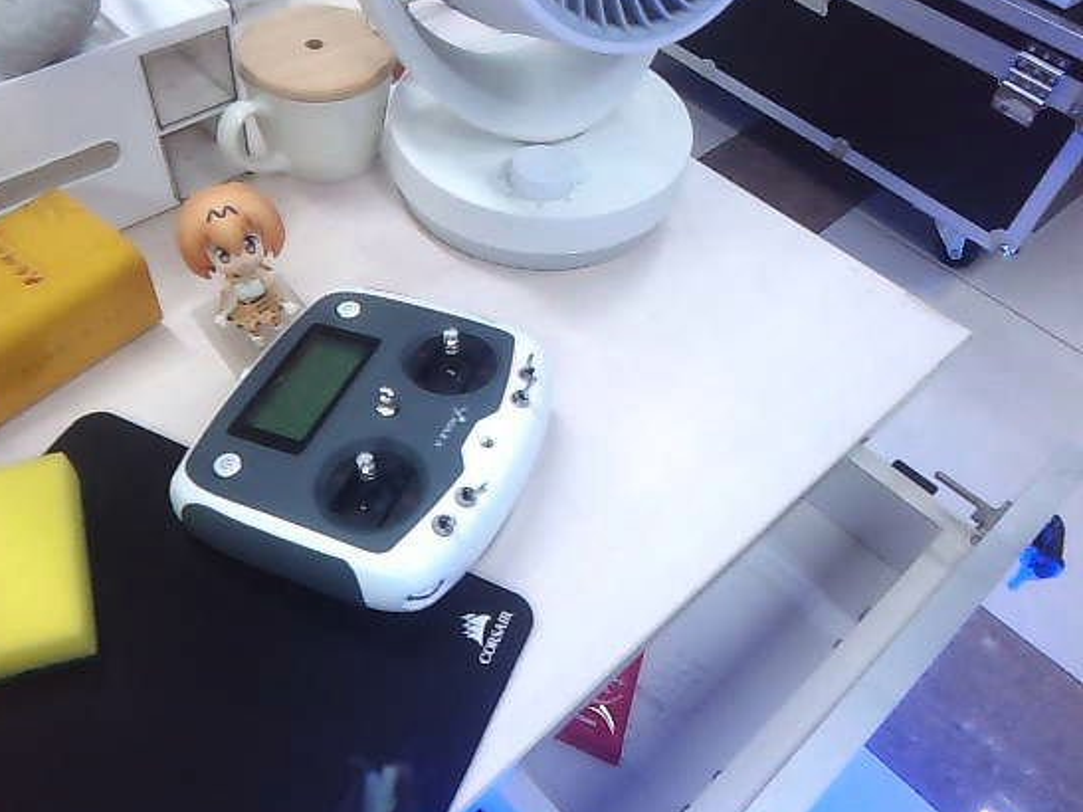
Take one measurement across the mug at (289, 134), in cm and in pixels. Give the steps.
Real size ~ 10.9 cm
Endpoints: (218, 139), (380, 129)
Apparent size = sqrt((380 - 218)**2 + (139 - 129)**2) = 162 px
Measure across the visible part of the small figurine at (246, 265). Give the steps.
Real size ~ 8.5 cm
Endpoints: (205, 188), (279, 328)
Apparent size = sqrt((279 - 205)**2 + (328 - 188)**2) = 158 px
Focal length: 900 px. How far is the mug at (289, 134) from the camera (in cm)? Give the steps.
Depth = focal length * real size / apparent size = 900 * 10.9 / 162 = 60.6 cm
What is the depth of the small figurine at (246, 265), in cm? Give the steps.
Depth = focal length * real size / apparent size = 900 * 8.5 / 158 = 48.4 cm
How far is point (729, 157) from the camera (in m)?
1.953
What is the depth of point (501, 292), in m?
0.575
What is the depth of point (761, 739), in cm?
54.7
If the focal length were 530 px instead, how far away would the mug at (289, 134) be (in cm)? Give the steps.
Depth = focal length * real size / apparent size = 530 * 10.9 / 162 = 35.7 cm
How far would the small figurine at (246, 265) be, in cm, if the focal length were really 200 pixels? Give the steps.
Depth = focal length * real size / apparent size = 200 * 8.5 / 158 = 10.8 cm
